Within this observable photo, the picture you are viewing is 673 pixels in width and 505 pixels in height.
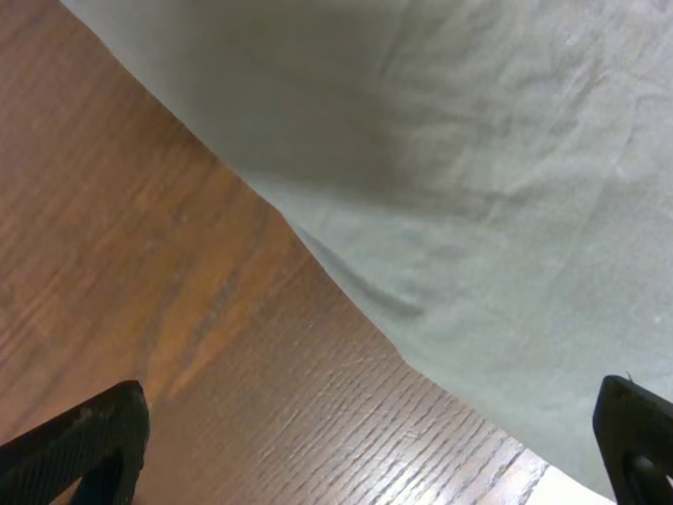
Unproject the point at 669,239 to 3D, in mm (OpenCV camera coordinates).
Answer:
(138, -6, 178)

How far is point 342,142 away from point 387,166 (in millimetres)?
21

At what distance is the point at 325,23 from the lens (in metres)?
0.188

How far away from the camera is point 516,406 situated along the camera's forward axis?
0.635 ft

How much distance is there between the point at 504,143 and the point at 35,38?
248mm

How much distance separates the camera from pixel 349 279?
0.199m

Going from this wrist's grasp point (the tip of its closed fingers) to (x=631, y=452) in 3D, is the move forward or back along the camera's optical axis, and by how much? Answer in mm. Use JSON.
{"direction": "back", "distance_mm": 17}

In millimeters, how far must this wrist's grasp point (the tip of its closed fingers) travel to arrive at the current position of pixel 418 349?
107

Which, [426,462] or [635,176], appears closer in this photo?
[635,176]

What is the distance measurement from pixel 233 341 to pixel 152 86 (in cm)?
12.9

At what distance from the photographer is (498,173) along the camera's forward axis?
18.1 cm

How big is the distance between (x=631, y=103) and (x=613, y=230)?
0.053 metres

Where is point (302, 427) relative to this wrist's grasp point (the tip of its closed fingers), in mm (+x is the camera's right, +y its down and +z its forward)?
(-24, 56, 142)

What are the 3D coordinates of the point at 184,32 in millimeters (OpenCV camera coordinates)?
(-66, -96, 203)

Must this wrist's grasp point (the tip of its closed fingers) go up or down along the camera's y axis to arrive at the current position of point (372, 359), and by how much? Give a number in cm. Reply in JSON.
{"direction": "down", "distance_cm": 2.0}

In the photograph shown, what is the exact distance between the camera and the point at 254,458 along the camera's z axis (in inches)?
9.49

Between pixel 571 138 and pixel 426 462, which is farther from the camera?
pixel 426 462

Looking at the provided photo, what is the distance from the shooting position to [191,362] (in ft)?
0.805

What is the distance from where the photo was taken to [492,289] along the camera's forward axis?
0.608 feet

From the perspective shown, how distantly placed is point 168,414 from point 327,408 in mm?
86

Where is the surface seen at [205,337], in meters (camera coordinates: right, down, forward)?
(-0.068, 0.044, 0.244)

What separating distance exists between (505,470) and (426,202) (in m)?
0.142

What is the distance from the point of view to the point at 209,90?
0.664 ft

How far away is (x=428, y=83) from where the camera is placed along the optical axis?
0.595ft
